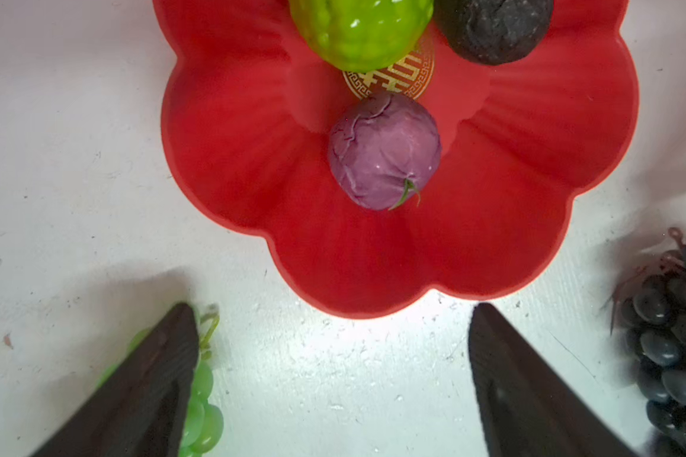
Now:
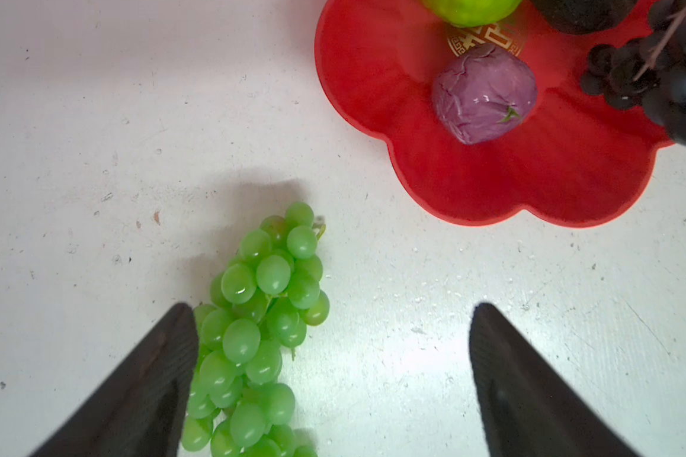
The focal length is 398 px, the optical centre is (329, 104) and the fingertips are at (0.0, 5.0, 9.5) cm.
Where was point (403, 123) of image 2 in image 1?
[293, 199]
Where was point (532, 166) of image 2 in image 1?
[442, 230]
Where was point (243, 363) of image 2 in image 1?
out of view
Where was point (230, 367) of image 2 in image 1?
out of view
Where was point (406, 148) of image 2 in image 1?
[294, 235]
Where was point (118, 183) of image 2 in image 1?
out of view
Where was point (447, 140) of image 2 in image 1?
[346, 211]
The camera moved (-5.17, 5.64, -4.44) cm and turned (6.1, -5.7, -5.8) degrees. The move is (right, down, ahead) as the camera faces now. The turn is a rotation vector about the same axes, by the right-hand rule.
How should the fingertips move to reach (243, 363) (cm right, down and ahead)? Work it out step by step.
Match in image 1: out of view, so can't triangulate
Depth ~ 19.8 cm
Right of the camera ~ -4.3 cm
Down from the camera ~ 12.1 cm
From the fingertips = (right, down, depth) - fingertips = (-4.3, 12.1, 19.8) - (0.0, 5.0, 9.5) = (-4.3, 7.1, 10.3) cm
If I closed now, would that point be between the fingertips? no
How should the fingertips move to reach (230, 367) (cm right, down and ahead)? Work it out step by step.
Match in image 1: out of view, so can't triangulate
Depth ~ 20.1 cm
Right of the camera ~ -5.0 cm
Down from the camera ~ 12.5 cm
From the fingertips = (right, down, depth) - fingertips = (-5.0, 12.5, 20.1) - (0.0, 5.0, 9.5) = (-5.0, 7.5, 10.6) cm
If I closed now, would that point be between the fingertips? no
